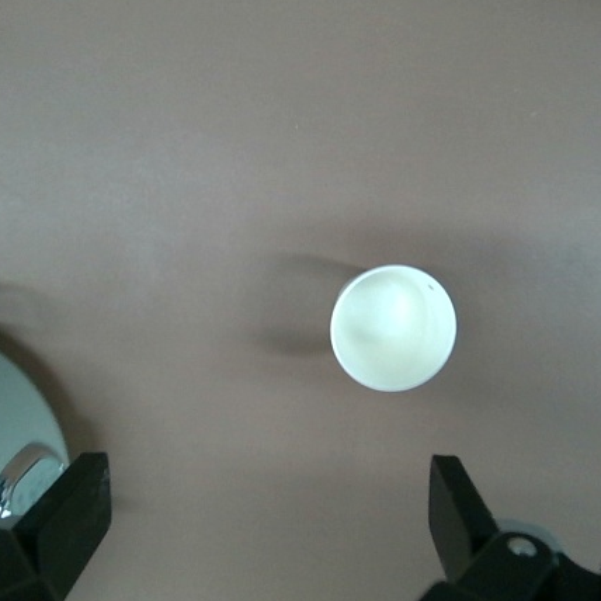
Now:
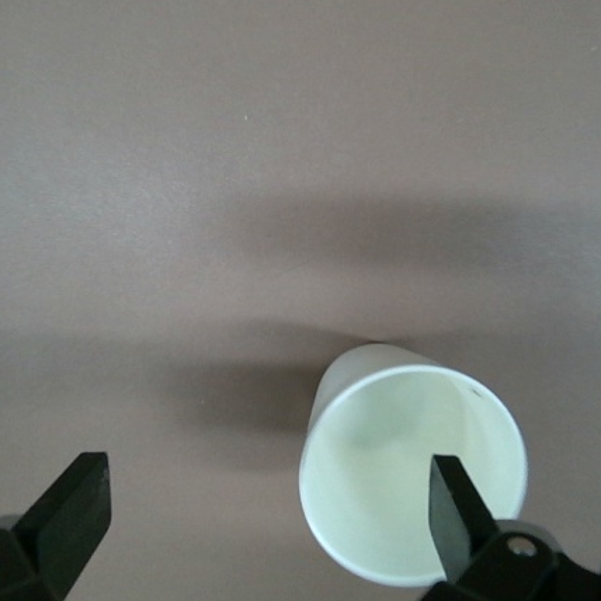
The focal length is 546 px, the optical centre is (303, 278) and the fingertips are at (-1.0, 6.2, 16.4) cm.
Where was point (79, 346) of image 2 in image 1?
[183, 267]
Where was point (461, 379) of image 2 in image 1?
[422, 277]
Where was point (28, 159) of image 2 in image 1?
[159, 147]
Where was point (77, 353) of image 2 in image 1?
[182, 272]
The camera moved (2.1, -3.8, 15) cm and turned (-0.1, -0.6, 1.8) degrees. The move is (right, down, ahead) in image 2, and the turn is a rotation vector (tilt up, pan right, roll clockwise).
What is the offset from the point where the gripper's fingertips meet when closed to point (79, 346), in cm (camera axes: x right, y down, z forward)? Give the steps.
In image 1: (183, 267)
Lens distortion: small
Corrected for the turn = (183, 267) rotated by (0.1, 0.6, -1.8) degrees = (189, 270)
Disparity in x = 189 - 79 = 110 px
Pixels from centre = 189 - 303 = -114 px
Depth = (focal length * move right - pixels from centre * move ahead) / disparity = (546 * 2.1 - (-114) * 15) / 110 = (1146.6 - (-1710)) / 110 = 2856.6 / 110 = 26.0 cm
Right of the camera = (x - centre x) * depth / focal length = (79 - 303) * 26.0 / 546 = -10.7 cm
Down from the camera = (y - centre y) * depth / focal length = (346 - 278) * 26.0 / 546 = 3.2 cm
Offset = (right, down, depth) - fingertips = (-10.7, 3.2, 26.0) - (-1.0, 6.2, 16.4) = (-9.7, -3.0, 9.6) cm
Would closing now pinch that exact spot? no
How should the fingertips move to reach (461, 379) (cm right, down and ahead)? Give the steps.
In image 1: (422, 277)
Lens distortion: small
Corrected for the turn = (422, 277) rotated by (0.1, 0.6, -1.8) degrees = (428, 272)
Disparity in y = 272 - 379 = -107 px
Pixels from centre = 272 - 278 = -6 px
Depth = (focal length * move down - pixels from centre * move ahead) / disparity = (546 * (-3.8) - (-6) * 15) / (-107) = (-2074.8 - (-90)) / (-107) = -1984.8 / (-107) = 18.5 cm
Right of the camera = (x - centre x) * depth / focal length = (461 - 303) * 18.5 / 546 = 5.4 cm
Down from the camera = (y - centre y) * depth / focal length = (379 - 278) * 18.5 / 546 = 3.4 cm
Offset = (right, down, depth) - fingertips = (5.4, 3.4, 18.5) - (-1.0, 6.2, 16.4) = (6.4, -2.8, 2.1) cm
Would closing now pinch that exact spot? no
